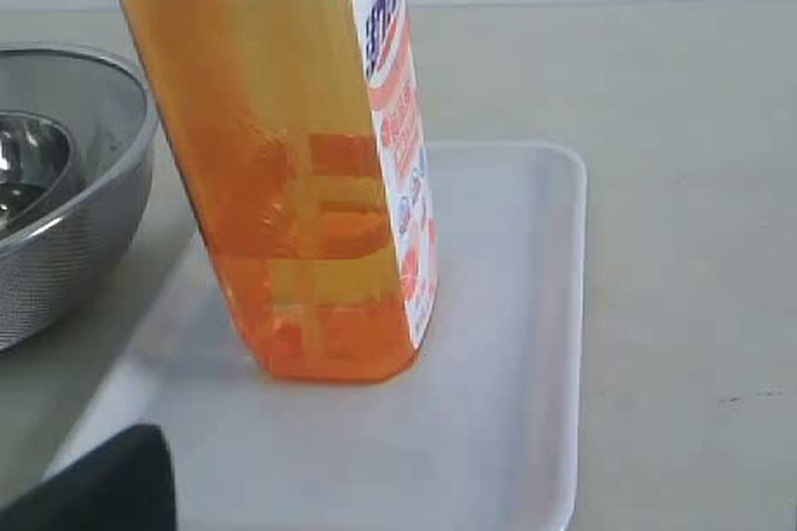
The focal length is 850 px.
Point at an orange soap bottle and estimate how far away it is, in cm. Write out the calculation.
Pixel: (287, 166)
Edges: (168, 139), (415, 99)
Size in the image = sqrt((415 - 168)^2 + (139 - 99)^2) = 250 px
Real size ≈ 9.1 cm
Distance = focal length * real size / size in the image = 850 * 9.1 / 250 = 30.9 cm
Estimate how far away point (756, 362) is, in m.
0.356
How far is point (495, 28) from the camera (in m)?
0.644
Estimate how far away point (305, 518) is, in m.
0.311
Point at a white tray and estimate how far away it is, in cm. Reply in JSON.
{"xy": [495, 391], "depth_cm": 35.3}
